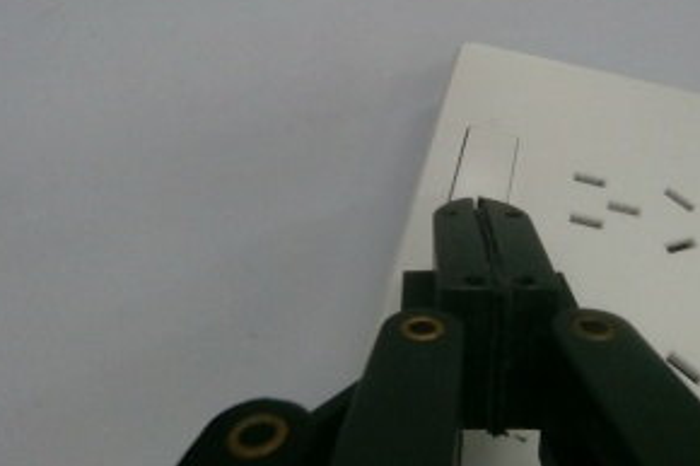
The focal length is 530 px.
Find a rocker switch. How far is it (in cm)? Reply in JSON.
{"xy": [488, 162], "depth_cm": 13.3}
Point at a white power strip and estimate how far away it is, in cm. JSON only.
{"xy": [585, 240], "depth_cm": 12.5}
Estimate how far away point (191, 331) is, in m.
0.131
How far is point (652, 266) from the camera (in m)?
0.123
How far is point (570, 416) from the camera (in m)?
0.066
